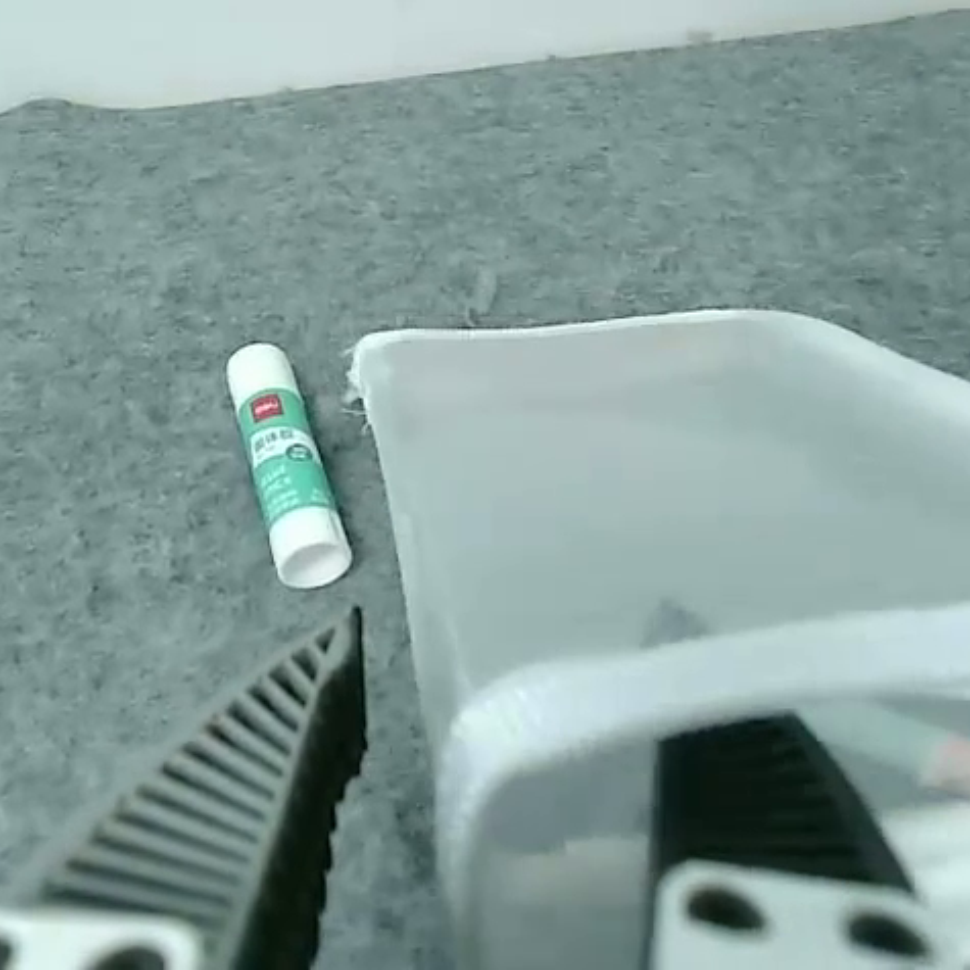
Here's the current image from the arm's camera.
(1) 49 millimetres wide hole, the glue stick pass or not
Solution: yes
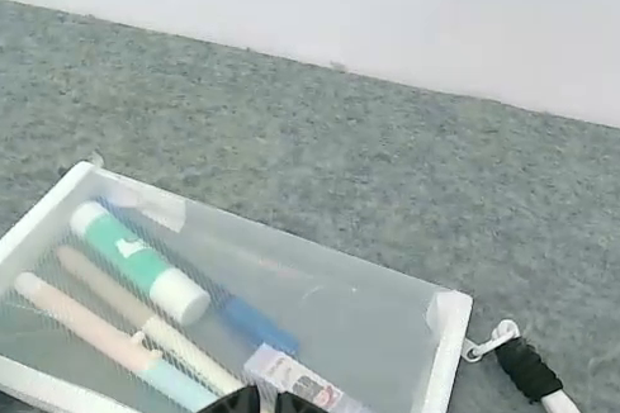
(2) 10 millimetres wide hole, the green stick pass or not
Solution: no
